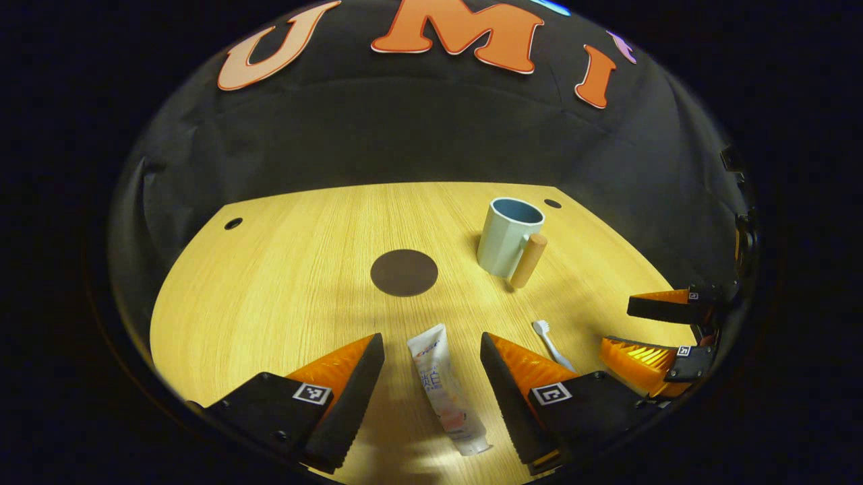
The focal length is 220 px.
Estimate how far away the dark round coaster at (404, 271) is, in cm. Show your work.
Physical span ≈ 9.9 cm
Edge pixels: (370, 273), (438, 273)
Apparent span = 438 − 370 = 68 px
Distance = focal length × physical span / apparent span = 220 × 9.9 / 68 = 32.0 cm
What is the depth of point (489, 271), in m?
0.323
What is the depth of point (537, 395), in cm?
6.1
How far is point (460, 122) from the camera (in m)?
0.452
